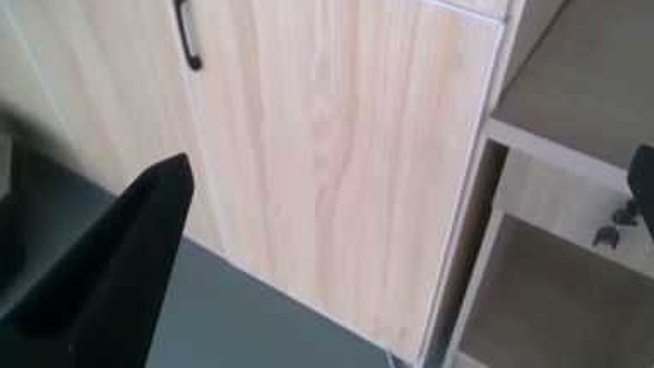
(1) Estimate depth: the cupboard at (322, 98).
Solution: roughly 0.69 m
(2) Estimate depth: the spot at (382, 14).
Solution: roughly 0.56 m
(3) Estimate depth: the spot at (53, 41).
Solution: roughly 0.95 m
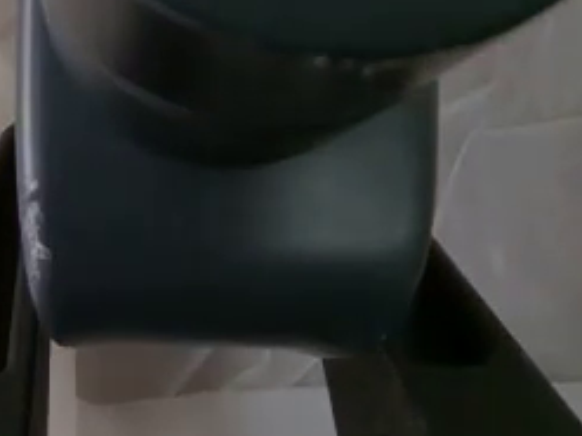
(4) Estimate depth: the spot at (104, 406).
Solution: roughly 0.15 m
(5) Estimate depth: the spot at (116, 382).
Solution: roughly 0.16 m
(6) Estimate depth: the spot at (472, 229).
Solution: roughly 0.18 m
